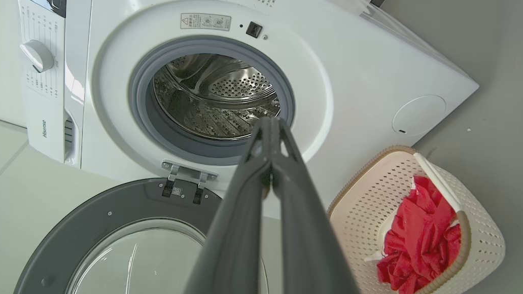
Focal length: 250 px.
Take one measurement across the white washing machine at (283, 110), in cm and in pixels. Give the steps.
Actual span ≈ 92.9 cm
Edge pixels: (25, 112), (453, 109)
Apparent span = √((453 − 25)² + (112 − 109)²) = 428 px
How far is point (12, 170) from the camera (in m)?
1.067
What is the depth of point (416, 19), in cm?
77.3
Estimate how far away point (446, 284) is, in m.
0.354
